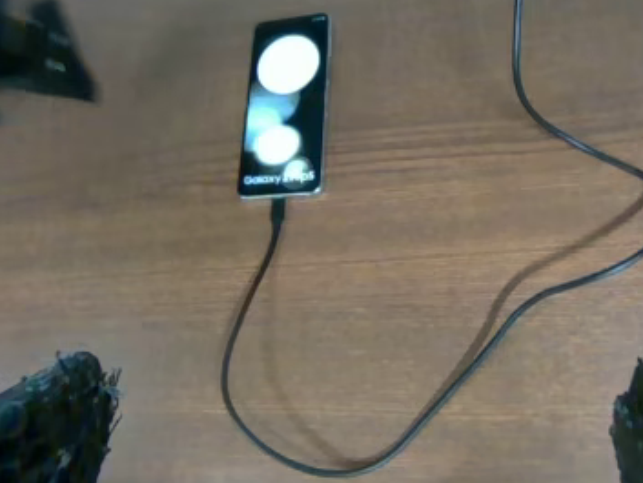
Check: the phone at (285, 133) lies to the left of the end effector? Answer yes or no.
yes
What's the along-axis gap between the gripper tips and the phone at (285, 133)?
38.0 cm
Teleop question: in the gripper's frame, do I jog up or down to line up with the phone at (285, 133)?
down
